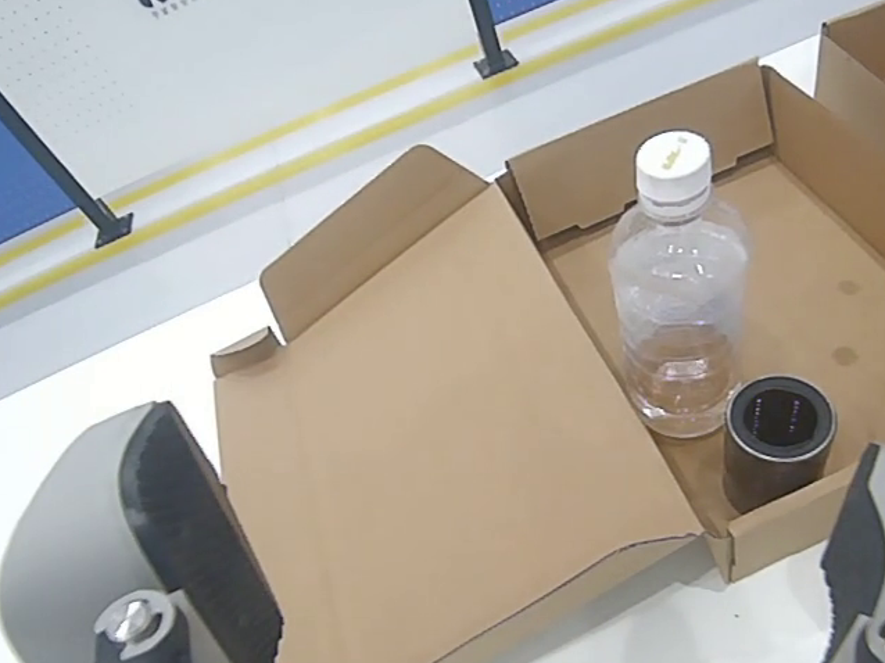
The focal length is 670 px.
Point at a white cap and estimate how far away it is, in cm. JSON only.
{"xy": [676, 171], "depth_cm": 26.1}
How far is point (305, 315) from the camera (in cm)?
50.5
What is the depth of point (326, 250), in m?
0.485
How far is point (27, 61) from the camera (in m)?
1.881
